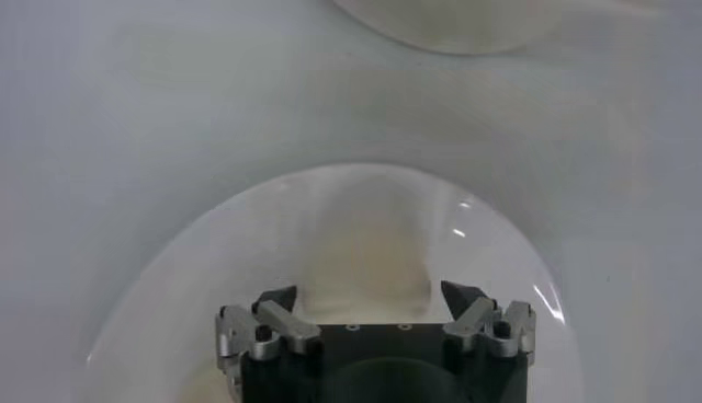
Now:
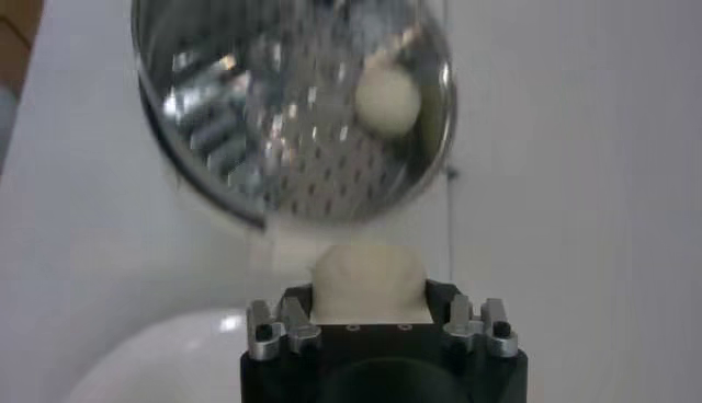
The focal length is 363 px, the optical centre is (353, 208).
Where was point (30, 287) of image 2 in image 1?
[45, 121]
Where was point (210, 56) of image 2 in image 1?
out of view
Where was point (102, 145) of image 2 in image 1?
out of view
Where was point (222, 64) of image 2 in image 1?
out of view
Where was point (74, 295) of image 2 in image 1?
[118, 139]
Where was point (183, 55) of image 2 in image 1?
out of view
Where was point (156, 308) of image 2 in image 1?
[256, 169]
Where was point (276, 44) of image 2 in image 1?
out of view
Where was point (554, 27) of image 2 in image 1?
out of view
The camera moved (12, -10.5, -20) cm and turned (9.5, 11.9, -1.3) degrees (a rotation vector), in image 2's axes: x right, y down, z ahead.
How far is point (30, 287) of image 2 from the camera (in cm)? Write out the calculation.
Match in image 1: (45, 121)
Lens distortion: small
With the camera's turn undone = (45, 121) rotated by (-9.5, -11.9, 1.3) degrees = (-99, 161)
Parallax in x = -99 − 30 = -129 px
Pixels from centre = -99 − 353 = -452 px
Depth = (focal length × move right − pixels from centre × move ahead) ÷ parallax = (363 × 12 − (-452) × (-20)) ÷ (-129) = (4356 − 9040) ÷ (-129) = -4684 ÷ (-129) = 36.3 cm
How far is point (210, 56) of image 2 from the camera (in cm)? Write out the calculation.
Match in image 1: out of view, so can't triangulate
Estimated depth ≈ 34.4 cm
